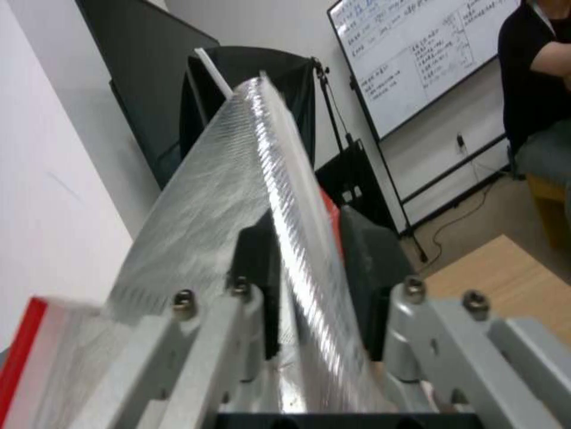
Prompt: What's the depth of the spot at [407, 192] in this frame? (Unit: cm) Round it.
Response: 273 centimeters

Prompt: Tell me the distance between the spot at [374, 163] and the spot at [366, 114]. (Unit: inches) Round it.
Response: 16 inches

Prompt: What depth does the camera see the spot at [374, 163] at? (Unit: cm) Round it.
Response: 266 centimeters

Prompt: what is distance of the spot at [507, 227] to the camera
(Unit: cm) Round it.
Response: 201 centimeters

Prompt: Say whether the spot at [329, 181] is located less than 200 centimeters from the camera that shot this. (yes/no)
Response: no

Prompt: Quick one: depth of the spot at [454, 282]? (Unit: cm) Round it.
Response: 64 centimeters

